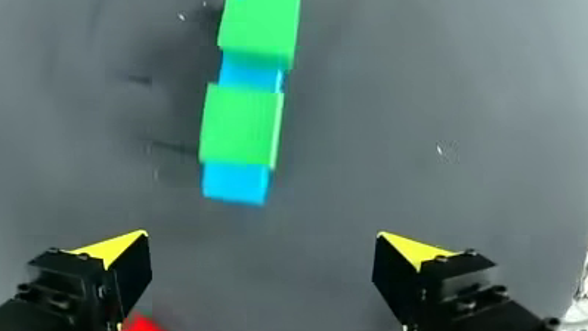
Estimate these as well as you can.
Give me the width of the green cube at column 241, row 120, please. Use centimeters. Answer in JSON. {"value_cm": 3.0}
